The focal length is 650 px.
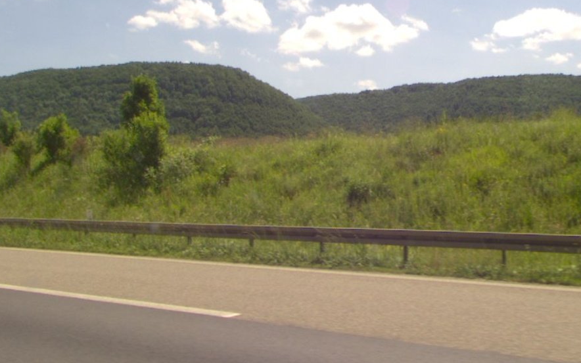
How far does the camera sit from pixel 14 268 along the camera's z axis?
44.3 feet

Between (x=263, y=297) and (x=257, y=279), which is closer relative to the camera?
(x=263, y=297)

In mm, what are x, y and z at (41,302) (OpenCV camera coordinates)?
(-3356, 1585, 9126)

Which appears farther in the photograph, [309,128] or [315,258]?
[309,128]

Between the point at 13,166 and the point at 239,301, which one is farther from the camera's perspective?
the point at 13,166

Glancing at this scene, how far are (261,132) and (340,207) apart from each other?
10.3 m

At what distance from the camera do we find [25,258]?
1567 cm

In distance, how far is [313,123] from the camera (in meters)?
22.7

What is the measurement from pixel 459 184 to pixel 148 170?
1216 centimetres

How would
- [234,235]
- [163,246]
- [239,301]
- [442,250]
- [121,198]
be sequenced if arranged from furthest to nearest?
[121,198], [163,246], [234,235], [442,250], [239,301]

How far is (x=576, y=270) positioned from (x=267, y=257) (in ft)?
21.3

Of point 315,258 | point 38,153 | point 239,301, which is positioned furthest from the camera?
point 38,153

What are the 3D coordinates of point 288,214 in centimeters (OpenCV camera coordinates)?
(-3, 91, 1865)

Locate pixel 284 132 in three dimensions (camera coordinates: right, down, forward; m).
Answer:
(-0.15, -1.57, 21.91)

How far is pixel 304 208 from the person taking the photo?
18.5 metres

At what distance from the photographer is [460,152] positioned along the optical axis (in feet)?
59.9

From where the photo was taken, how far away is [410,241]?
12.5 metres

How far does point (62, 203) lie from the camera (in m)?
24.8

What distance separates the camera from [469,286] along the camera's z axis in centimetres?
1037

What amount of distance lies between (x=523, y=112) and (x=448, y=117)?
2.92 metres

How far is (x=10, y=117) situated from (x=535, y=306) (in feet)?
174

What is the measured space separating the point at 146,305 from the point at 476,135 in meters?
12.9

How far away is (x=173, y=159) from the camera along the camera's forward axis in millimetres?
24020
